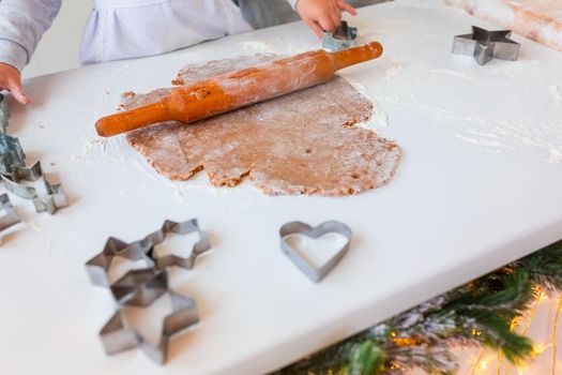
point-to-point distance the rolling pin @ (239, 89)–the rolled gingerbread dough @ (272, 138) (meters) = 0.080
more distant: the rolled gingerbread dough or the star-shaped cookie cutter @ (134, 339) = rolled gingerbread dough
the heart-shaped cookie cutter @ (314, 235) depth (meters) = 0.783
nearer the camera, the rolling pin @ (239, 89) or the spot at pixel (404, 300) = spot at pixel (404, 300)
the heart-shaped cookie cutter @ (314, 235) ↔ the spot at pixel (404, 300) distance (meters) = 0.108
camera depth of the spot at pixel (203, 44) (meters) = 1.189
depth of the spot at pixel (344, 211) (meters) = 0.810
